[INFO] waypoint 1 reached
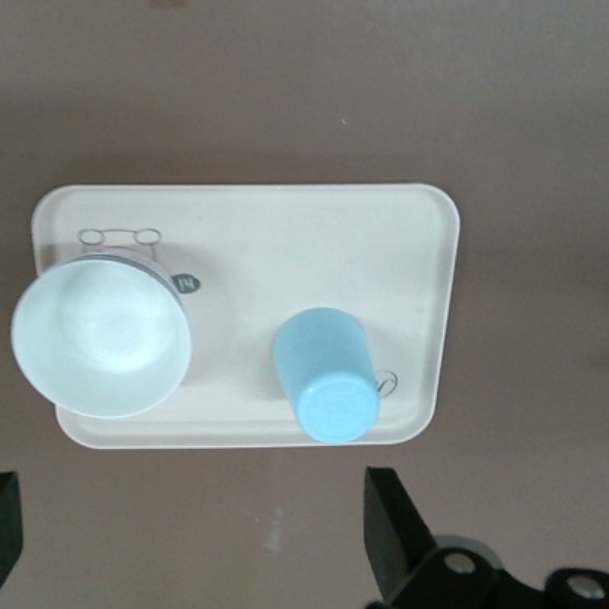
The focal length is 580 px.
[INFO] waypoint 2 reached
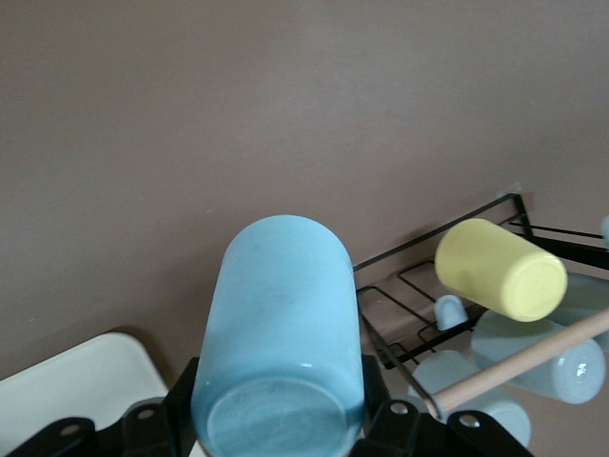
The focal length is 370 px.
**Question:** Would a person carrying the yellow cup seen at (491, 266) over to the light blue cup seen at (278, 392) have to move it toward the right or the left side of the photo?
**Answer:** left

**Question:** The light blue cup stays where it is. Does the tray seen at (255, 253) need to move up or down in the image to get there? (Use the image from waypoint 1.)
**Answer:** down

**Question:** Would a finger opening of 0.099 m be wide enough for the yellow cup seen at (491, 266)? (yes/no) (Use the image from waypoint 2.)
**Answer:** yes

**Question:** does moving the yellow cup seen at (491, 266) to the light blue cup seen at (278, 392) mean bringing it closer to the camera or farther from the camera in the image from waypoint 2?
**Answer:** closer

